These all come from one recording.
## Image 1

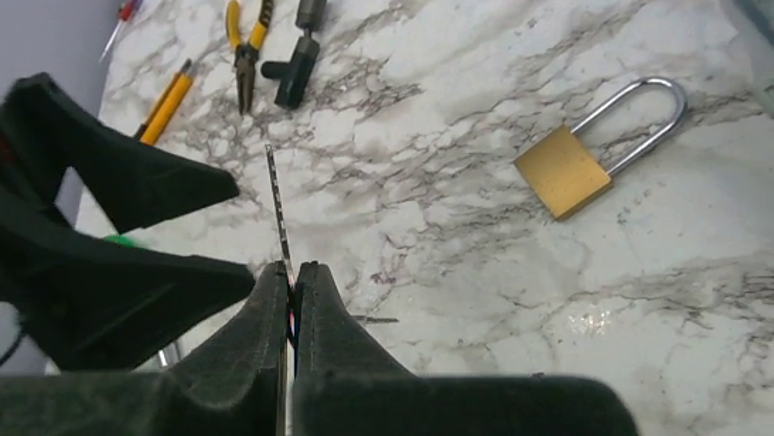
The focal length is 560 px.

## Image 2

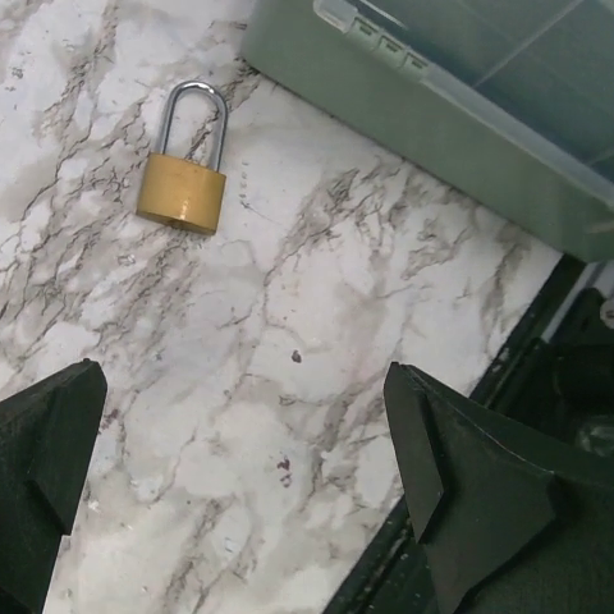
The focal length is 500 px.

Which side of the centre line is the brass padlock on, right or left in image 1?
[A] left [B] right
[B]

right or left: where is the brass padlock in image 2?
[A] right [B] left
[B]

